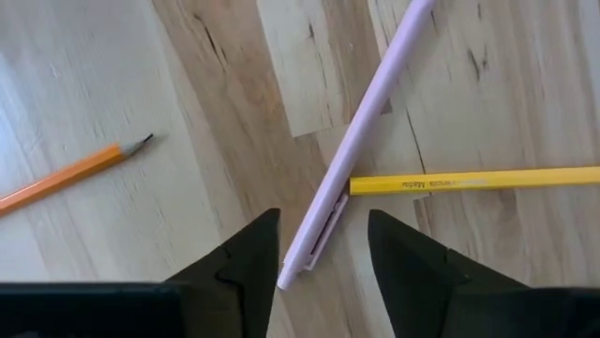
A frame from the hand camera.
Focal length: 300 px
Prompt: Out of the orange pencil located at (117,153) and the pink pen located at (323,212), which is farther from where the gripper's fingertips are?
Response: orange pencil

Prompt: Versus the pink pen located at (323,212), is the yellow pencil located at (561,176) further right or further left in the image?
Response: right

